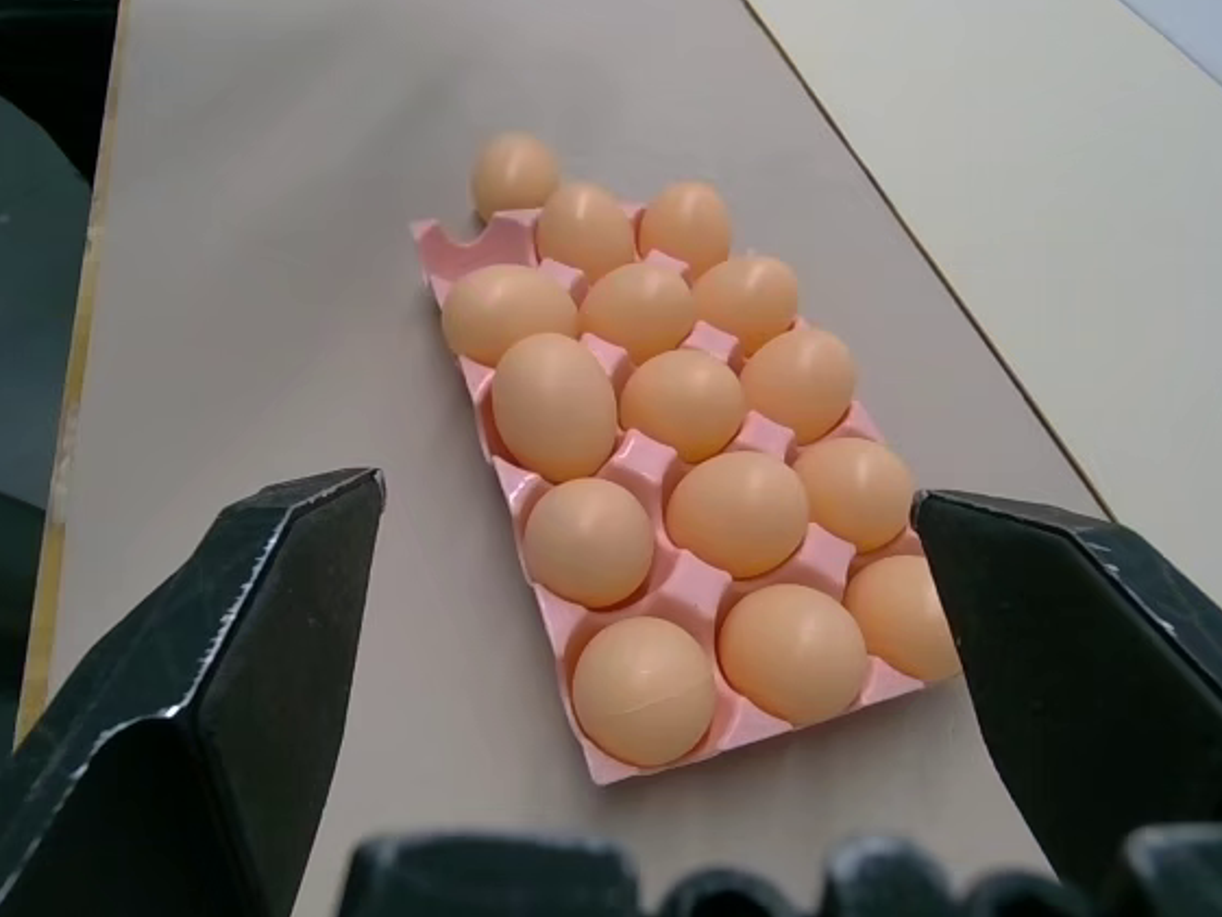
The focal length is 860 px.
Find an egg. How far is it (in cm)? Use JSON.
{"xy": [641, 680], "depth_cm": 22.2}
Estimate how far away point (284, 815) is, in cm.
6.8
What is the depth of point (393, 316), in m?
0.346
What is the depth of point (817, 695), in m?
0.234
